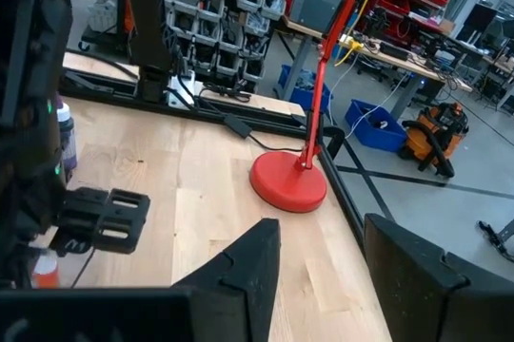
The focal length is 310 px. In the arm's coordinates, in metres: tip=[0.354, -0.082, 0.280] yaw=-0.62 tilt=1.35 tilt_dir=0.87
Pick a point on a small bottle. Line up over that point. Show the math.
Small bottle: at (72, 166)
Where the gripper would land: below the picture
Offset right in the picture ≈ -0.252 m
Offset up in the picture ≈ 0.275 m
Picture right, in the arm's axes = (cos(yaw), sin(yaw)) = (cos(-0.62), sin(-0.62)) = (0.814, -0.581)
Picture up, in the arm's axes = (-sin(yaw), cos(yaw)) = (0.581, 0.814)
Move = offset right × picture right + offset up × picture up = -0.252 × (0.814, -0.581) + 0.275 × (0.581, 0.814) = (-0.045, 0.370) m
Target = tip + move = (0.354, -0.082) + (-0.045, 0.370) = (0.309, 0.288) m
Length of the move = √((-0.045)² + 0.370²) = 0.373 m
Already lined up (within 0.02 m)? 0.373 ≥ 0.02, so no
